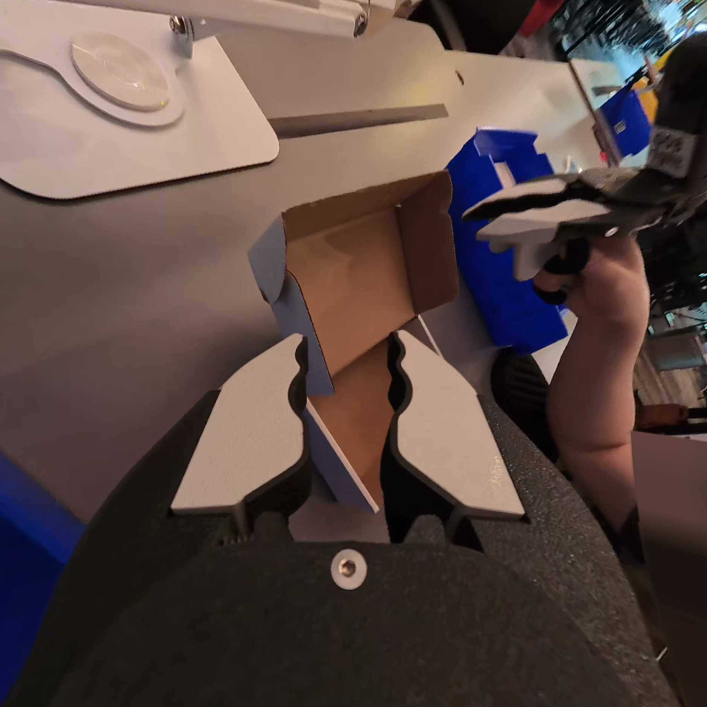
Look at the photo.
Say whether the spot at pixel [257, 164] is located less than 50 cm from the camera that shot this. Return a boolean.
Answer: true
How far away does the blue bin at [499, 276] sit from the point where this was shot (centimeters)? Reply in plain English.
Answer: About 42.2 cm.
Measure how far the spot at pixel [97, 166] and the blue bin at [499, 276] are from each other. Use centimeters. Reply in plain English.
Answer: They're about 43.8 cm apart.
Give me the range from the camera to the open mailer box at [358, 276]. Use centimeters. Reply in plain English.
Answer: Estimated at 24.0 cm.
